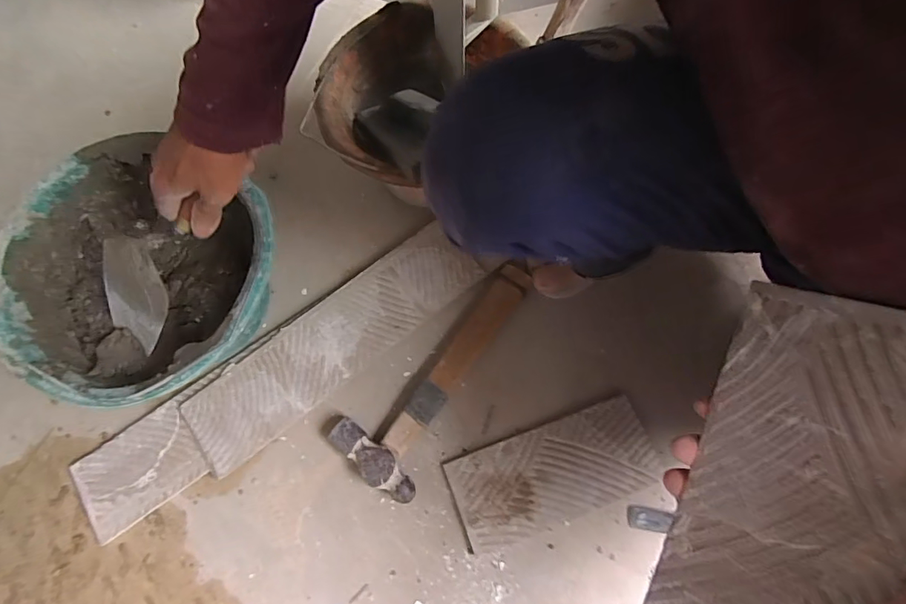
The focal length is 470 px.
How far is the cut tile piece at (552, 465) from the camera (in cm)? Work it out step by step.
Edges: (456, 512), (651, 440)
Real size across the view ≈ 23.4 cm
Size in pixels = sqrt((651 - 456)^2 + (512 - 440)^2) = 208 px
Depth = focal length * real size / size in pixels = 470 * 23.4 / 208 = 52.9 cm
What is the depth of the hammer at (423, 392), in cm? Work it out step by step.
Edges: (510, 264), (382, 492)
Real size across the view ≈ 31.3 cm
Size in pixels = sqrt((510 - 382)^2 + (492 - 264)^2) = 261 px
Depth = focal length * real size / size in pixels = 470 * 31.3 / 261 = 56.4 cm
